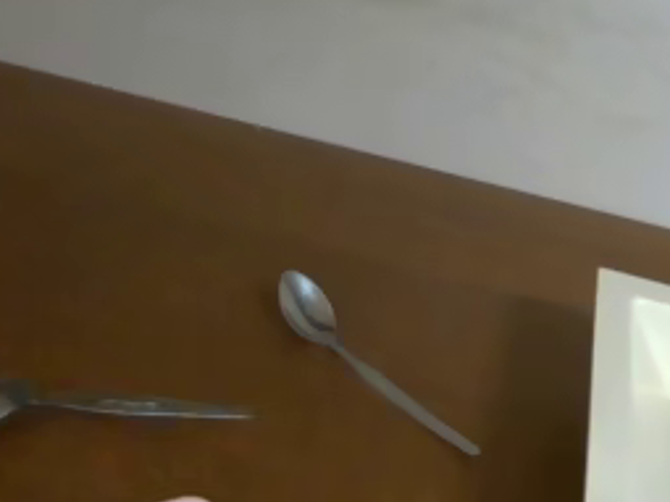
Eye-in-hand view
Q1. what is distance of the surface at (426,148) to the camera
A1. Approx. 627 millimeters.

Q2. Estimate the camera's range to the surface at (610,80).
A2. Approx. 557 millimeters.

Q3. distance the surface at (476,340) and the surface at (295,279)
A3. Approx. 101 millimeters.

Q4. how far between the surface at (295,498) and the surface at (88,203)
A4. Approx. 265 millimeters.

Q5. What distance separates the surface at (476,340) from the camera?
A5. Approx. 444 millimeters.

